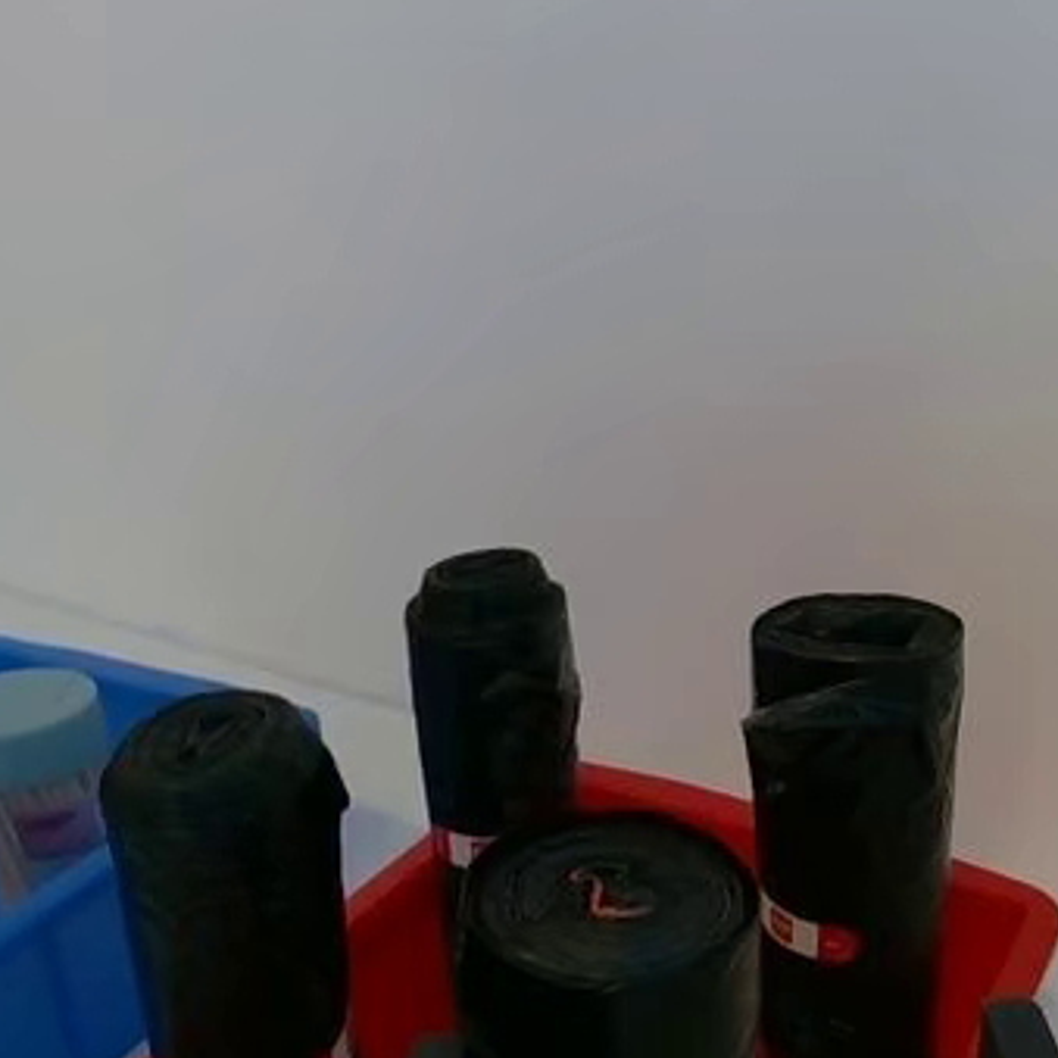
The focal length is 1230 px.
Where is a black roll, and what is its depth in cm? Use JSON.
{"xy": [223, 794], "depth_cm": 21.1}
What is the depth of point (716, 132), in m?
0.40
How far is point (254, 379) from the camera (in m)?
0.54
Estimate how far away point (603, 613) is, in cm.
49.8
